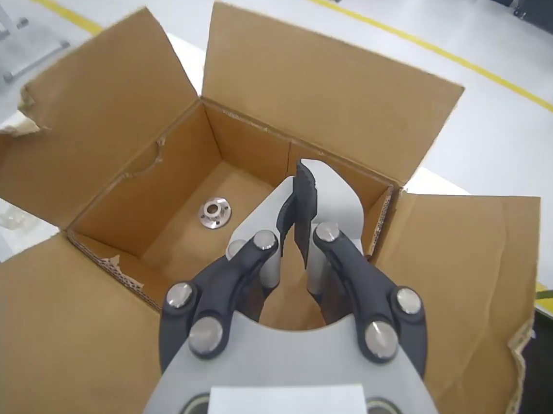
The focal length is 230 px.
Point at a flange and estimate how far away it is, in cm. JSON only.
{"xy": [215, 213], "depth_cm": 39.0}
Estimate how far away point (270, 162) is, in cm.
37.8
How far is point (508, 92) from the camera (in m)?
1.611
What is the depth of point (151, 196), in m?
0.327
